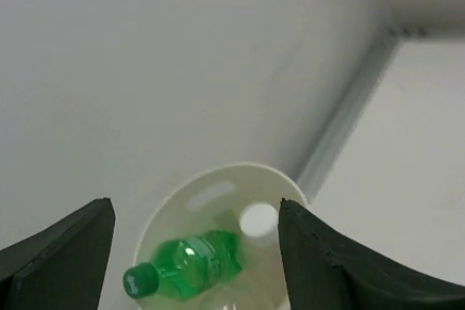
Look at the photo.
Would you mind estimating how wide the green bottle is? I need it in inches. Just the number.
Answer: 2.3
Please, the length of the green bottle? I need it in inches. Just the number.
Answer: 4.7
